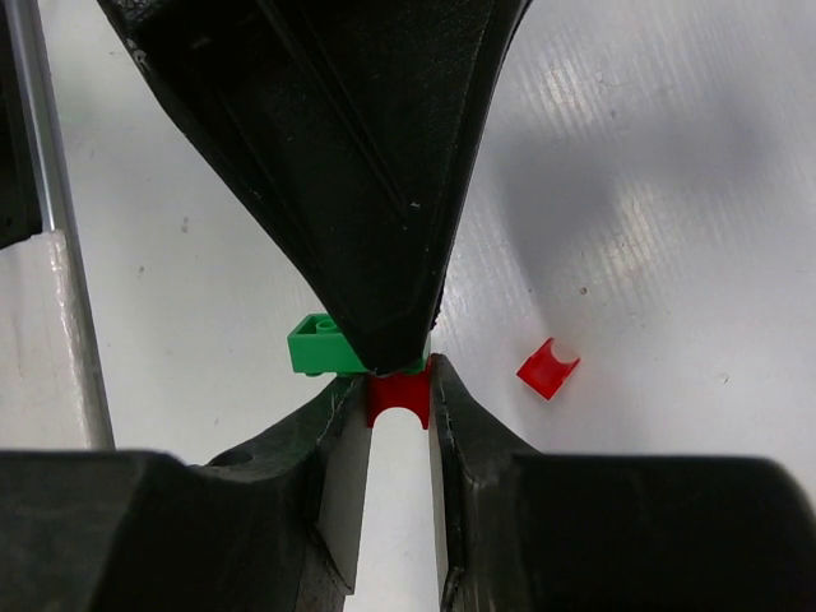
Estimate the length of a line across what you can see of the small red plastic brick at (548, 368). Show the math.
Physical size ≈ 1.7 cm
Edge pixels: (533, 356), (564, 380)
Apparent size = √((564 − 533)² + (380 − 356)²) = 39 px
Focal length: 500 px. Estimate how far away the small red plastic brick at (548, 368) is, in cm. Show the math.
Distance = focal length × physical size / apparent size = 500 × 1.7 / 39 = 21.8 cm
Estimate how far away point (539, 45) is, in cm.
22.9
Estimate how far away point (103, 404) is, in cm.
30.2
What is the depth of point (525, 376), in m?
0.219
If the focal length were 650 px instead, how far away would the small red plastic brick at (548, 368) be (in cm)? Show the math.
Distance = focal length × physical size / apparent size = 650 × 1.7 / 39 = 28.3 cm
